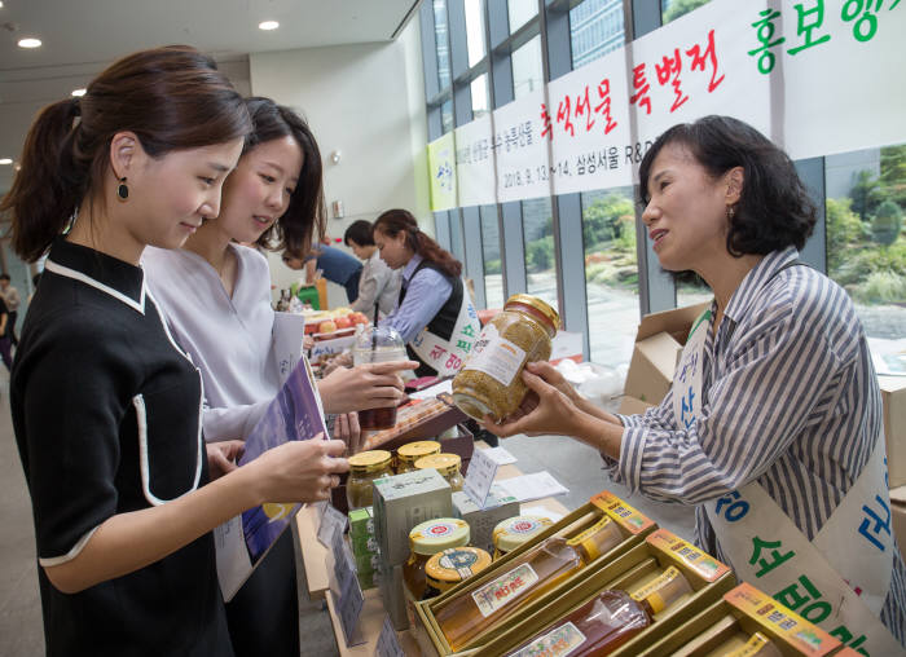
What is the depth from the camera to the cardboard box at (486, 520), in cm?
118.0
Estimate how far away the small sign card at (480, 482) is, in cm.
121.7
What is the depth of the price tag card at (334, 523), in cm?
128.9
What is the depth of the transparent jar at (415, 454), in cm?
144.0
